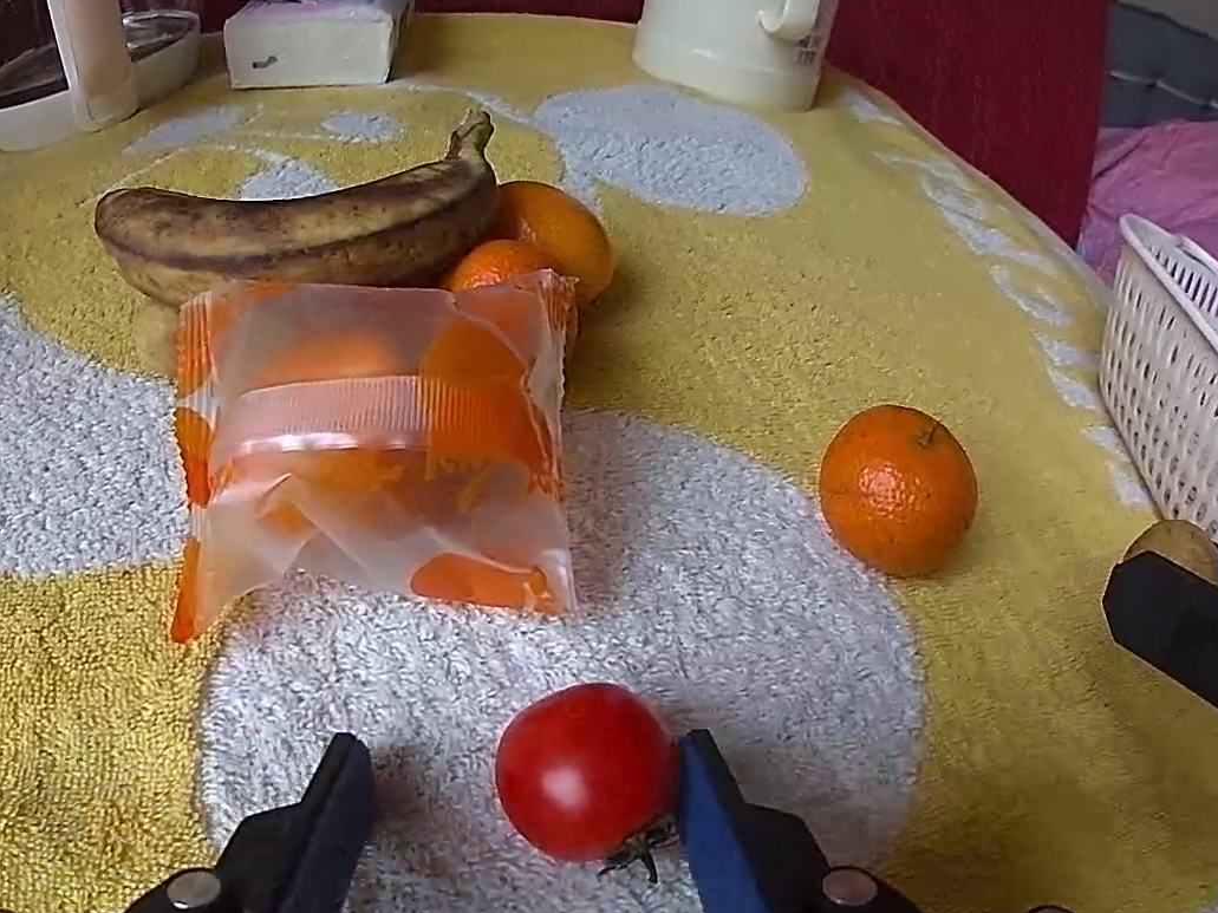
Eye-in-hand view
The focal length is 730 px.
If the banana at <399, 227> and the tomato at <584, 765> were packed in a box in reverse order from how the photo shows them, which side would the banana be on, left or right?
right
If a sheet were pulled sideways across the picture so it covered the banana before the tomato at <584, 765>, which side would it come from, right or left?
left
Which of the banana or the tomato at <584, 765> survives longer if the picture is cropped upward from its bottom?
the banana
